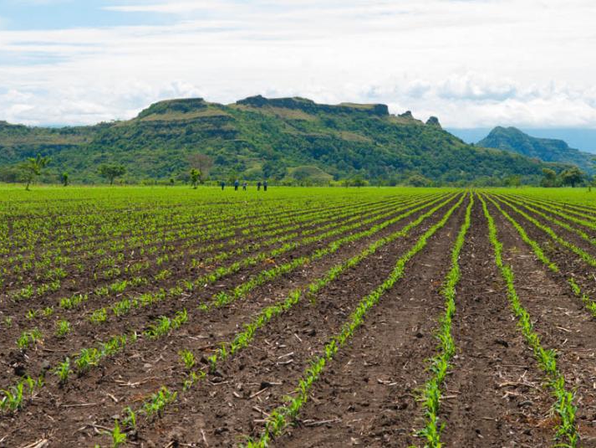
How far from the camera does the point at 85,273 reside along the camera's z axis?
42.3ft

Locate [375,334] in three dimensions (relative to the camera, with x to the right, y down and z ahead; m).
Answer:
(1.32, 1.87, 8.41)

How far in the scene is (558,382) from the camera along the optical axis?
628 centimetres

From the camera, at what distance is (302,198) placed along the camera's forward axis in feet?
182

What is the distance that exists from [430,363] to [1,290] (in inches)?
367

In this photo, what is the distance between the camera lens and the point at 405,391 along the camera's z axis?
6.21 metres

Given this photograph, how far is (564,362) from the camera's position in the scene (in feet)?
23.5

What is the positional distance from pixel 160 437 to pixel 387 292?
7087 millimetres

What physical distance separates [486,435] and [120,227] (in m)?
21.4

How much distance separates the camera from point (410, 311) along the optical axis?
9.76m

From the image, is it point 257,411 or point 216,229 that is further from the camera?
point 216,229

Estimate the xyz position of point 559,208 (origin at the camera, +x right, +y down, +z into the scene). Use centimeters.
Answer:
(2295, -132, 4345)

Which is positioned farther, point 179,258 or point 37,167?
point 37,167

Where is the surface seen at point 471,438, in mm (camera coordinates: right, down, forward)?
(1793, 2207, 5115)

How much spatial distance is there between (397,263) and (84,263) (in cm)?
913

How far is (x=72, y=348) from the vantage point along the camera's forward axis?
24.6 feet

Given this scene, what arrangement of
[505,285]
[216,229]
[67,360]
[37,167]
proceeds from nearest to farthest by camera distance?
[67,360]
[505,285]
[216,229]
[37,167]

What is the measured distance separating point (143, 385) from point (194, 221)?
2180 centimetres

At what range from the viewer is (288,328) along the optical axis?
341 inches

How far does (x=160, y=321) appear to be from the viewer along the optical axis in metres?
8.83

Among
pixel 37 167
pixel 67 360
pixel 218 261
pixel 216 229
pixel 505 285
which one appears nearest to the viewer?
pixel 67 360

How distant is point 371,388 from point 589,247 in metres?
16.0
